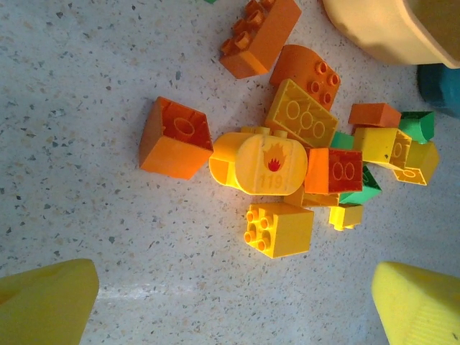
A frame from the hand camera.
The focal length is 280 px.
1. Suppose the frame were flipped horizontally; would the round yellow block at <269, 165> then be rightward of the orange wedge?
no
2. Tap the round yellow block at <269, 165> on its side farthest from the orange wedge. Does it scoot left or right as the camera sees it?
left
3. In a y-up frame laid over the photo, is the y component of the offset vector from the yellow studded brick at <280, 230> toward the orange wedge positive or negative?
positive
